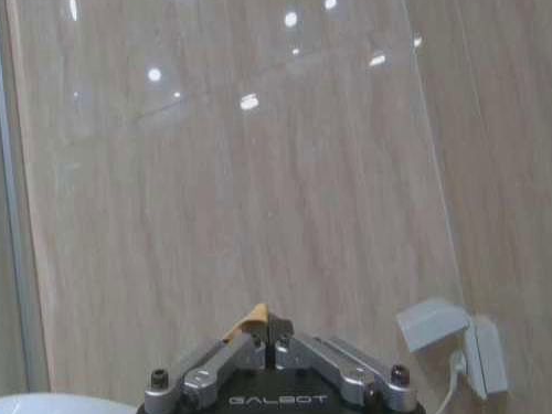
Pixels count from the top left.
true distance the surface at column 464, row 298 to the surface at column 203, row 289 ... 59.5 centimeters
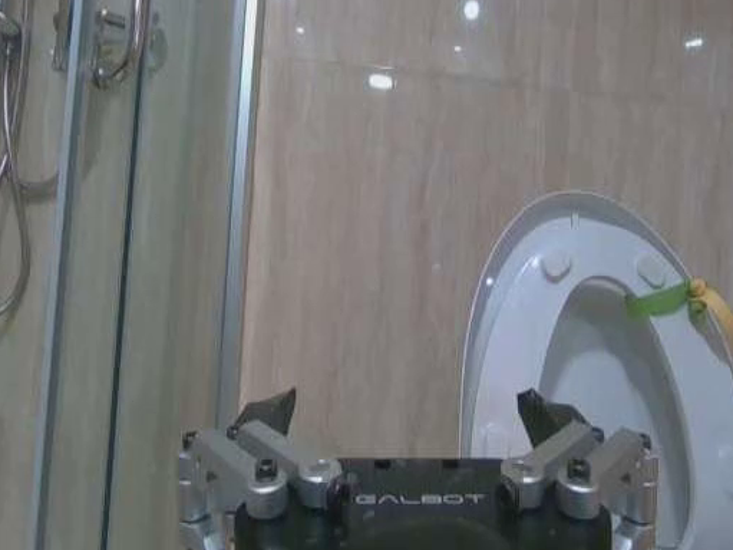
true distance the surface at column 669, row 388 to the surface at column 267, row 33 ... 86.2 centimeters
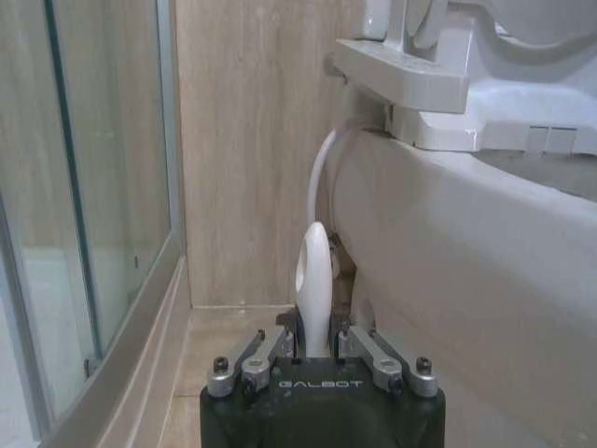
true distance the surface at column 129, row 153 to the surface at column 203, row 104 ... 18.7 centimeters
